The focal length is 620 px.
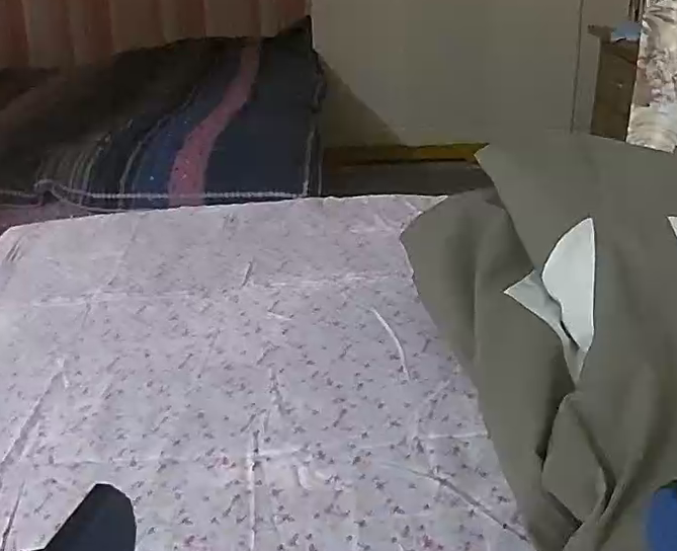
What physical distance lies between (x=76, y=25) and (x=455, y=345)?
3.389m

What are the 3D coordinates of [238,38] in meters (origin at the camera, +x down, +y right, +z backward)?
(-1.205, -0.521, -3.006)

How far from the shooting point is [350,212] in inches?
24.80

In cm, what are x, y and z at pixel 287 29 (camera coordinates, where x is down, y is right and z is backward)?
(-128.7, -27.8, -310.2)

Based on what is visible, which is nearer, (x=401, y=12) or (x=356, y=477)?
(x=356, y=477)

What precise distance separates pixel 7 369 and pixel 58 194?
1.110m

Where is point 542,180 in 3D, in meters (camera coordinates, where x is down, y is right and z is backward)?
(-0.063, 0.132, -0.388)

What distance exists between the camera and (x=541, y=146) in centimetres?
42.5

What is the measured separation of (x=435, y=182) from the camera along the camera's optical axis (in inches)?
103.59

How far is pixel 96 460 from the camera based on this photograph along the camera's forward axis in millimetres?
344

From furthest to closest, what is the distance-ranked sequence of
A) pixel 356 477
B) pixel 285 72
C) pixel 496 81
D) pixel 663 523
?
pixel 496 81
pixel 285 72
pixel 356 477
pixel 663 523

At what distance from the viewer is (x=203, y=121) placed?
167.2 centimetres

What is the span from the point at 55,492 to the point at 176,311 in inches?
7.60

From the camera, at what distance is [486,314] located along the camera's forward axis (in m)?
0.339

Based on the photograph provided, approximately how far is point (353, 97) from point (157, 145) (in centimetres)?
141.8

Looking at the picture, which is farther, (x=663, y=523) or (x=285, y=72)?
(x=285, y=72)

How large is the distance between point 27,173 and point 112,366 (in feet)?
4.123

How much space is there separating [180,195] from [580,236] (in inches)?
46.78

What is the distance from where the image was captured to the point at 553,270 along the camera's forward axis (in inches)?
13.52

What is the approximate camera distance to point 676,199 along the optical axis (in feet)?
1.173

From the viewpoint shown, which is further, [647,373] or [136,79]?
[136,79]

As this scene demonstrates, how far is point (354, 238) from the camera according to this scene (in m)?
0.579

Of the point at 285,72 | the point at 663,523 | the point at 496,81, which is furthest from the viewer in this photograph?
the point at 496,81
